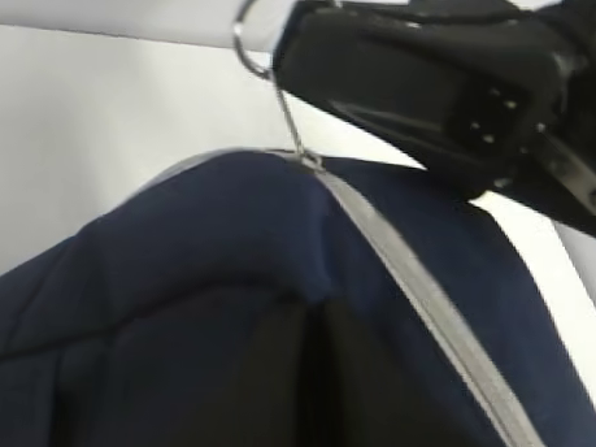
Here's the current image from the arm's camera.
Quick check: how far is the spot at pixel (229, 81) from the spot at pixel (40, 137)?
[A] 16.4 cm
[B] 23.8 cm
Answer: A
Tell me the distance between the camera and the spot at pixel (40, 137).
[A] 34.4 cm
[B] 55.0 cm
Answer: A
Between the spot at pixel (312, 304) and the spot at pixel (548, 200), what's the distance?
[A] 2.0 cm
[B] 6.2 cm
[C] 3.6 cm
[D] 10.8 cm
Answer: D
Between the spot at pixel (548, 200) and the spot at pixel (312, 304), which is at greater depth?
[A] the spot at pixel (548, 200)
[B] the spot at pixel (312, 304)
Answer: A
